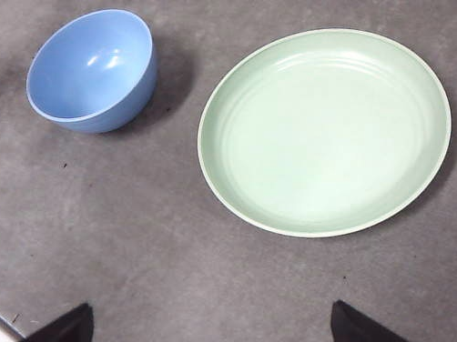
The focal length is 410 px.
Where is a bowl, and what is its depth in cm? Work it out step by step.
Pixel: (92, 73)
Edge pixels: (28, 70), (156, 70)
Apparent span = 156 - 28 = 128 px
Physical span ≈ 13.3 cm
Depth = focal length × physical span / apparent span = 410 × 13.3 / 128 = 42.6 cm
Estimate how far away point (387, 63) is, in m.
0.35
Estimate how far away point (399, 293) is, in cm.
29.3
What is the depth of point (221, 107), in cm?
37.9
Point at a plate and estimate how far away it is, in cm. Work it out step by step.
Pixel: (325, 129)
Edge pixels: (198, 133), (449, 133)
Apparent span = 449 - 198 = 251 px
Physical span ≈ 19.7 cm
Depth = focal length × physical span / apparent span = 410 × 19.7 / 251 = 32.2 cm
